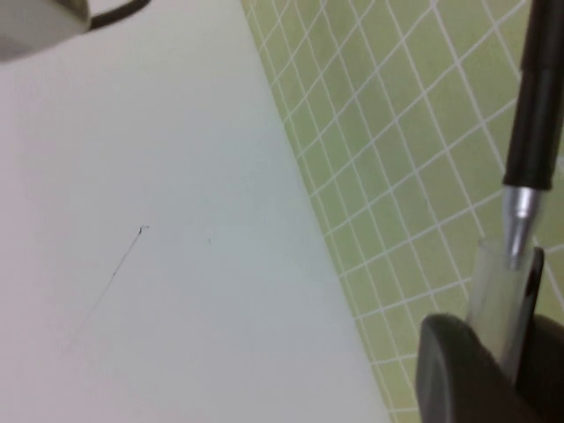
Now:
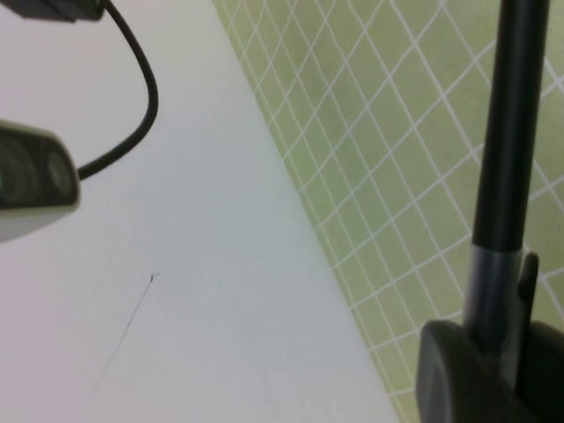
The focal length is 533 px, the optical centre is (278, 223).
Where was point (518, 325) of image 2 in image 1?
on the gripper
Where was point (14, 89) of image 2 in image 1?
out of view
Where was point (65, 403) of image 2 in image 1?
[53, 290]
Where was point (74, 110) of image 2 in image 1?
out of view
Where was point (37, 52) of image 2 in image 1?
out of view
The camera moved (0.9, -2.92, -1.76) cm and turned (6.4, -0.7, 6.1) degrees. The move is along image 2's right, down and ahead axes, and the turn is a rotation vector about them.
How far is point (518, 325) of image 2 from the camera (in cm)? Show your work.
Match in image 1: it moves with the camera, so can't triangulate
Depth ≈ 10.8 cm
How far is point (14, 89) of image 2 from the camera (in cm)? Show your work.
Match in image 1: out of view, so can't triangulate
Depth ≈ 51.3 cm
